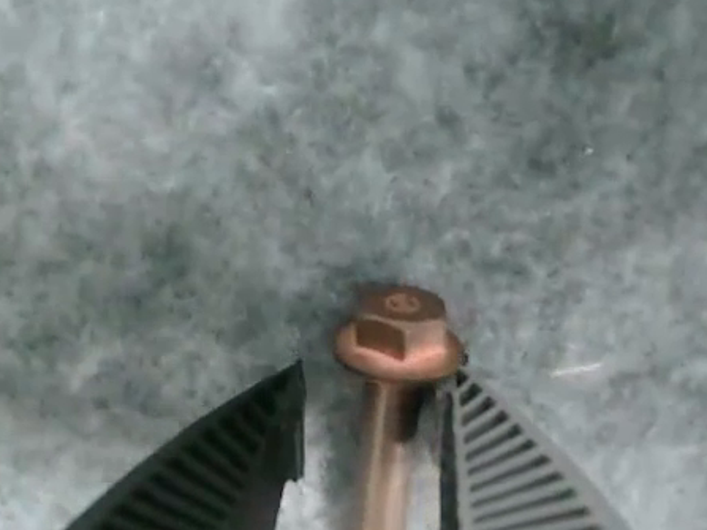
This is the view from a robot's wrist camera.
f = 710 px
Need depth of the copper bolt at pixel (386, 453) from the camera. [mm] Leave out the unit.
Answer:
116
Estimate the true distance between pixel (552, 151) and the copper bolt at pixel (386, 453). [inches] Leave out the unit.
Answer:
2.1
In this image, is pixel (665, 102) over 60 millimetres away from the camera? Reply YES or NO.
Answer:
YES
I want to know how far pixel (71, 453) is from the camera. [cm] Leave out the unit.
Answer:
12.7
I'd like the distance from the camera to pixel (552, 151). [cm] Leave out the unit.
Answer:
10.8
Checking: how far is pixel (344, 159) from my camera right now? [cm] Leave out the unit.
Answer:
10.9
